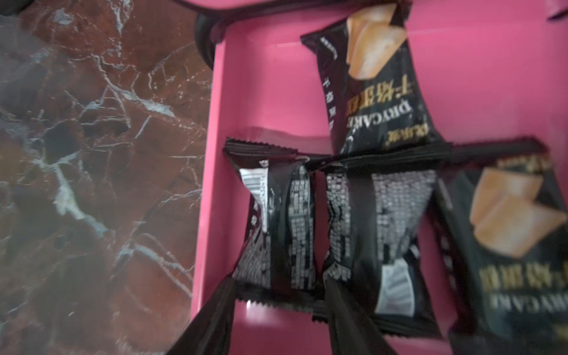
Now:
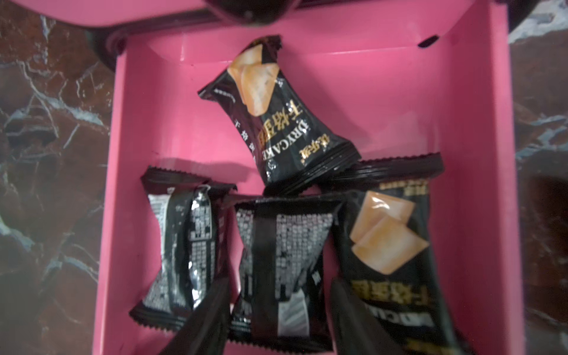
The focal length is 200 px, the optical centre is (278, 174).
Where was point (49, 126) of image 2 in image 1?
[122, 117]
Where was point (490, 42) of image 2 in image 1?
out of view
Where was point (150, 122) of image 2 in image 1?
[238, 113]
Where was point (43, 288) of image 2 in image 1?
[115, 273]
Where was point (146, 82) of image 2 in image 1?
[238, 72]
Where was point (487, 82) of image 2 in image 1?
out of view
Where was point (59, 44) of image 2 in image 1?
[132, 38]
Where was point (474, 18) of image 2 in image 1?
out of view
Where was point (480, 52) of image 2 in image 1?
out of view
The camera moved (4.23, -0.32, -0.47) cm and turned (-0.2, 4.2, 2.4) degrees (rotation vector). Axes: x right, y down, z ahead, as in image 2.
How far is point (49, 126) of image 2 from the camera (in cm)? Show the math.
Match in image 1: (122, 117)
Lens distortion: small
Corrected for the turn = (122, 117) rotated by (0.2, -4.2, -2.4) degrees = (94, 120)
Disparity in x = 94 - 49 = 45 px
Pixels from centre = 94 - 278 = -184 px
Depth = (focal length × move right - pixels from centre × move ahead) / disparity = (200 × 4.23 - (-184) × (-0.47)) / 45 = (846 - 86.48) / 45 = 759.52 / 45 = 16.9 cm
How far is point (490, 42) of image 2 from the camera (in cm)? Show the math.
Match in image 1: out of view, so can't triangulate
Estimated depth ≈ 7.6 cm
